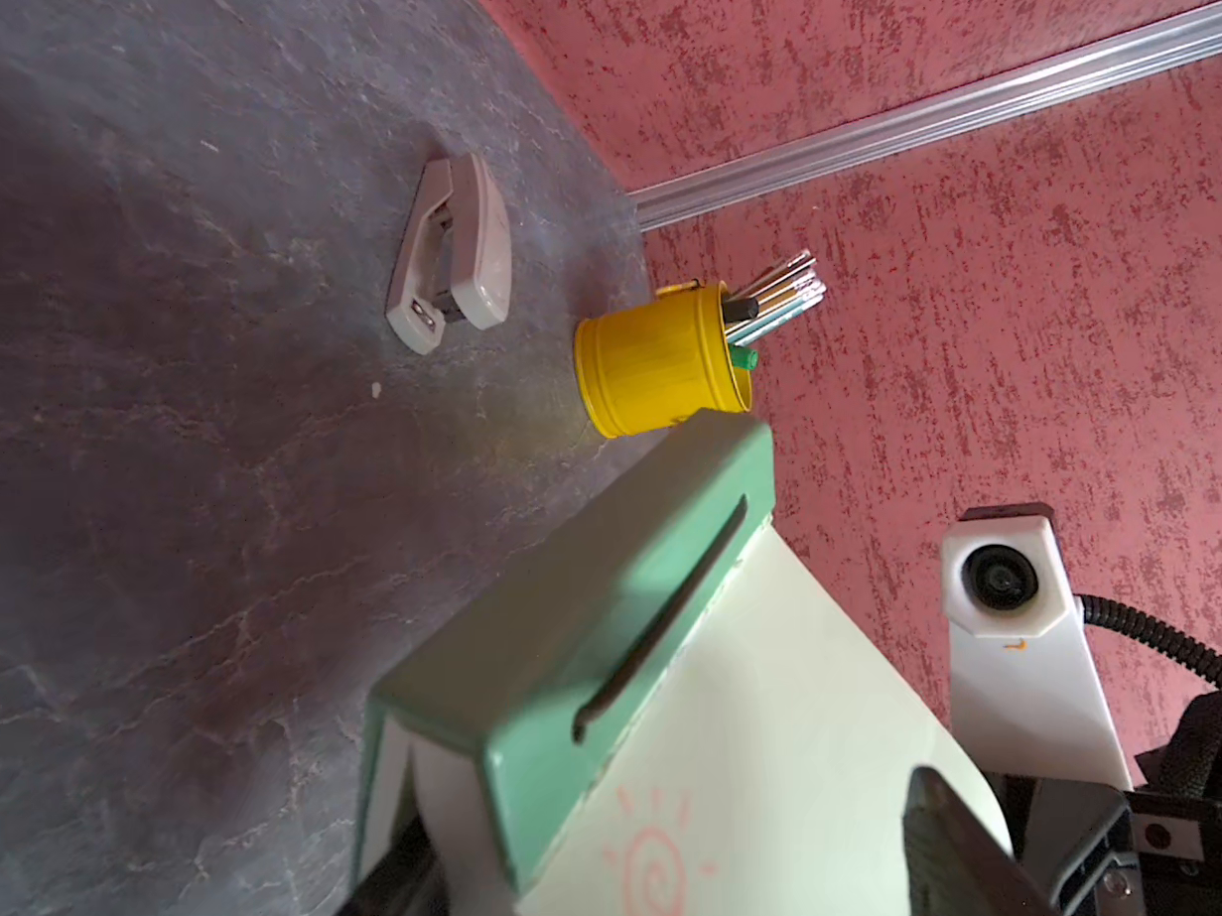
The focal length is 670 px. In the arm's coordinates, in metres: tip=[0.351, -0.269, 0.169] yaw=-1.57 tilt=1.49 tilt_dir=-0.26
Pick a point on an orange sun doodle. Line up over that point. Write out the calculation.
Orange sun doodle: pixel (653, 888)
Spot straight below the gripper: (677, 806)
Error right in the picture ≈ -0.002 m
Error up in the picture ≈ -0.010 m
Picture right, in the arm's axes = (cos(yaw), sin(yaw)) = (cos(-1.57), sin(-1.57)) = (0.001, -1.000)
Picture up, in the arm's axes = (-sin(yaw), cos(yaw)) = (1.000, 0.001)
Move = error right · picture right + error up · picture up = -0.002 · (0.001, -1.000) + (-0.010) · (1.000, 0.001) = (-0.010, 0.002) m
New position = tip + move = (0.351, -0.269) + (-0.010, 0.002) = (0.341, -0.267) m
Distance to move = √((-0.010)² + 0.002²) = 0.010 m
Lined up to begin with (within 0.02 m)? 0.010 < 0.02, so yes
